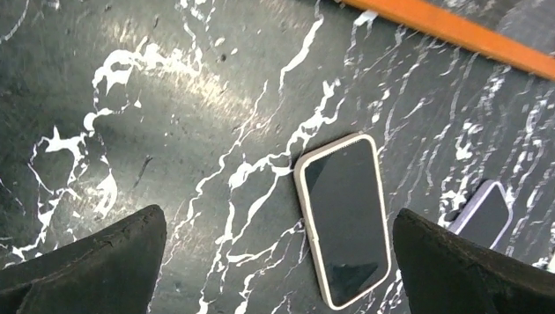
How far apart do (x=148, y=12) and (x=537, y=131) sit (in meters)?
0.469

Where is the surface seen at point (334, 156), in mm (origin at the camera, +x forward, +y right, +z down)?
(298, 45, -1)

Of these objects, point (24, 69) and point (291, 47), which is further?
point (291, 47)

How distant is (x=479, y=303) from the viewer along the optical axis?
0.082 metres

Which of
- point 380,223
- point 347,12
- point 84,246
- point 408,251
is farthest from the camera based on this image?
point 380,223

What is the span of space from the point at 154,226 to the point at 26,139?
0.391 feet

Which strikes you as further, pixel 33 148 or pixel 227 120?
pixel 227 120

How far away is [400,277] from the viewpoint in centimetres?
38.9

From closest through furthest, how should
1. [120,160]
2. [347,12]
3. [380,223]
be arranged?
[120,160]
[347,12]
[380,223]

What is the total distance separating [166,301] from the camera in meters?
0.264

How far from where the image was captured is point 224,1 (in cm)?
24.3

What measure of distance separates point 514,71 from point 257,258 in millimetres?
347

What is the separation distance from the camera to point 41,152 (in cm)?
21.0

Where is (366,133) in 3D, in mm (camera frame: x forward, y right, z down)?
(325, 76, -20)

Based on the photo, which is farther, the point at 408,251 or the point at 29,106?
the point at 29,106

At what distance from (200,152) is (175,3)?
0.303 feet

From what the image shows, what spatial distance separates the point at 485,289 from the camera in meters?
0.079

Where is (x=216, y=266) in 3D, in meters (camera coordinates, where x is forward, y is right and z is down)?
(0.279, -0.045, 0.080)

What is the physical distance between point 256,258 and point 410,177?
0.170 meters

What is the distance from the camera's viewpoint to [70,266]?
0.086 m

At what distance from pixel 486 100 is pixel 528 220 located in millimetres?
213

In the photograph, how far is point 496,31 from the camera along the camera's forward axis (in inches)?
15.01

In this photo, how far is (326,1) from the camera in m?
0.279
